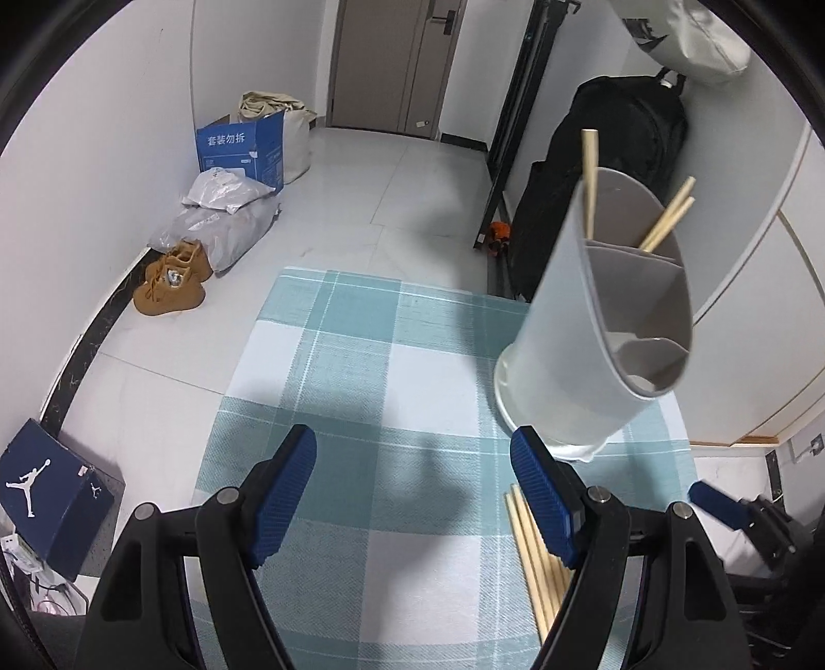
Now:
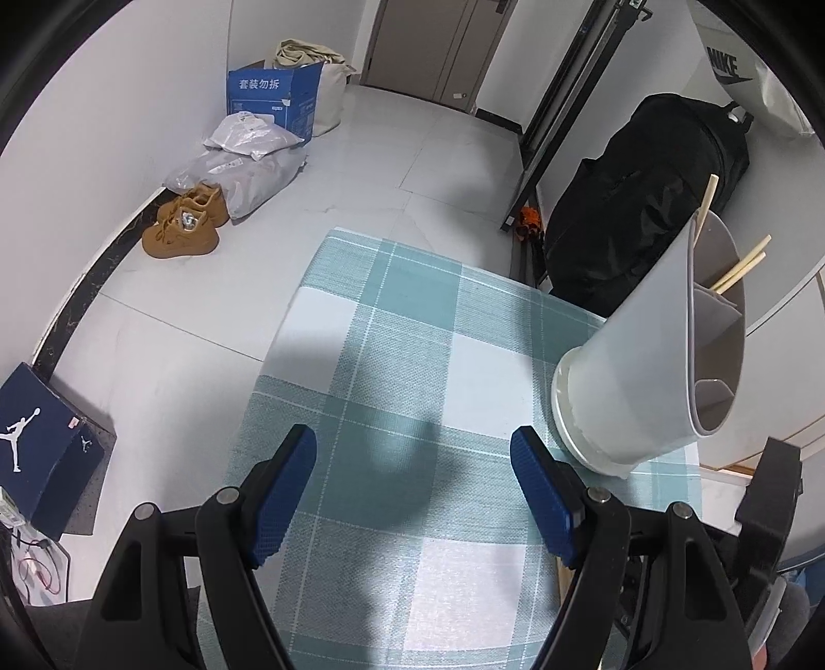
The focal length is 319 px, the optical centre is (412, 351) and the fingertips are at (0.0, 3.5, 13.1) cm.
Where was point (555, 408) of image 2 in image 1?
[498, 401]
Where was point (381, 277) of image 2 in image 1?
[325, 303]
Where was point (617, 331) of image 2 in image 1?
[537, 312]
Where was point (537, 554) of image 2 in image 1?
[495, 545]
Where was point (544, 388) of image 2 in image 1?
[489, 384]
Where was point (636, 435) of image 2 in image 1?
[583, 415]
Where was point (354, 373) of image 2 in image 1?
[300, 388]
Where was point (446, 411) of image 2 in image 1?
[387, 413]
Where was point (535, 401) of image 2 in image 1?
[480, 397]
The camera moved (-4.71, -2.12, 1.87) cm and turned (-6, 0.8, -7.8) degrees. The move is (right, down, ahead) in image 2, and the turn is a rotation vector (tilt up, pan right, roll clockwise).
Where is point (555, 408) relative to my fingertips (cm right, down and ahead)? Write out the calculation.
Match in image 1: (498, 401)
Lens distortion: too large to triangulate
Depth ~ 21.0 cm
Right of the camera ~ 10.3 cm
Down from the camera ~ 4.2 cm
Offset = (right, down, depth) - fingertips = (10.3, 4.2, 21.0) - (0.0, 3.5, 13.1) = (10.3, 0.7, 7.9) cm
Between the fingers? no
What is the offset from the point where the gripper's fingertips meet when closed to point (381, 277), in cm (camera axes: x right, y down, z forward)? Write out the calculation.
Match in image 1: (325, 303)
Lens distortion: small
With the camera's turn undone = (325, 303) rotated by (6, -0.8, 7.8) degrees = (328, 256)
Parallax in x = 328 - 381 = -53 px
Pixels from centre = 328 - 412 = -84 px
Depth = (focal length * move right - pixels from centre * move ahead) / parallax = (319 * (-4.71) - (-84) * 1.87) / (-53) = (-1502.49 - (-157.08)) / (-53) = -1345.41 / (-53) = 25.4 cm
Right of the camera = (x - centre x) * depth / focal length = (381 - 412) * 25.4 / 319 = -2.5 cm
Down from the camera = (y - centre y) * depth / focal length = (277 - 351) * 25.4 / 319 = -5.9 cm
Offset = (right, down, depth) - fingertips = (-2.5, -5.9, 25.4) - (0.0, 3.5, 13.1) = (-2.5, -9.4, 12.3) cm
Between the fingers? no
